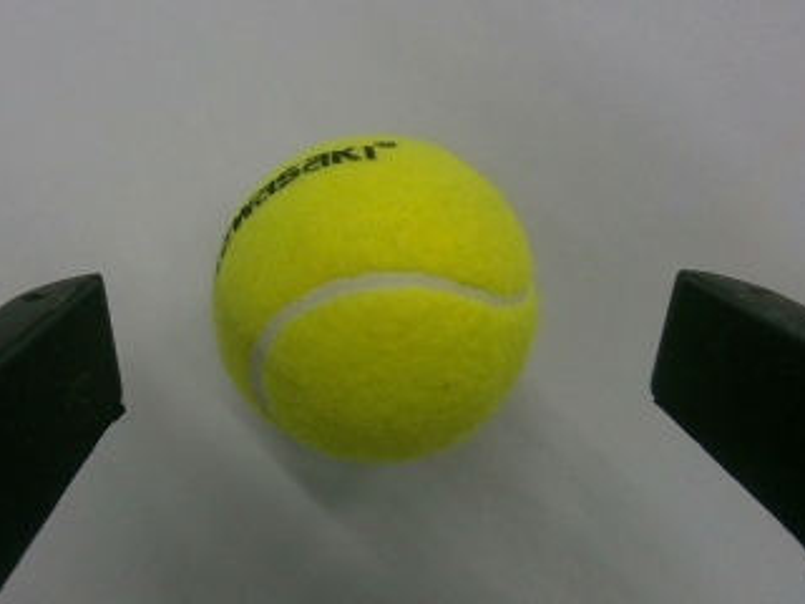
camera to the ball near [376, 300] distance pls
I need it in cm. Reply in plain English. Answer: Measured from the camera, the ball near [376, 300] is 8.7 cm away.
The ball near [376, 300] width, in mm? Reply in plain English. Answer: To grasp the ball near [376, 300], the gripper must open about 58 mm.
